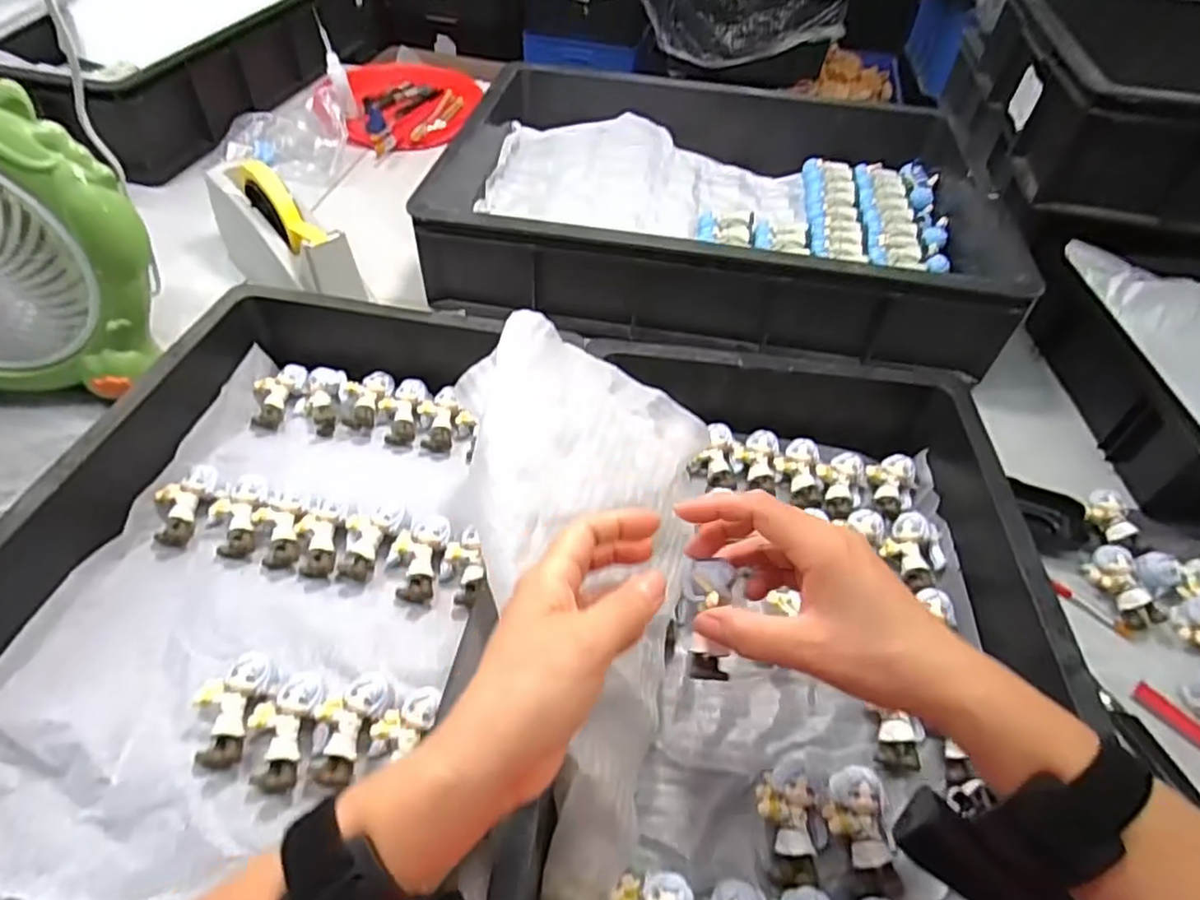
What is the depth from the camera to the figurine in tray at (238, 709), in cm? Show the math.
Opposite edges: (256, 652), (201, 767)
Actual size parallel to the image plane: about 7.8 cm
Apparent size = sqrt((256 - 201)^2 + (767 - 652)^2) = 127 px
Focal length: about 650 px
Distance = focal length * actual size / apparent size = 650 * 7.8 / 127 = 39.9 cm
